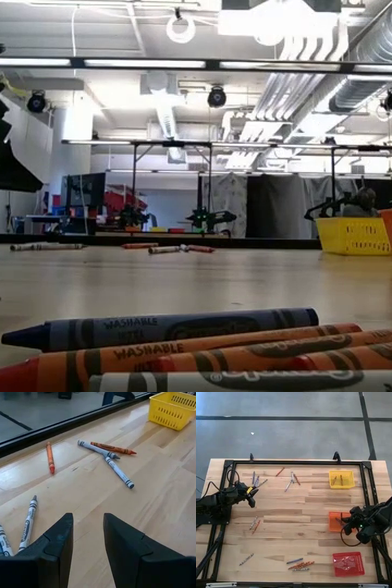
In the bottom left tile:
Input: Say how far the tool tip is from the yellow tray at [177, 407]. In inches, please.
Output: 17.5 in
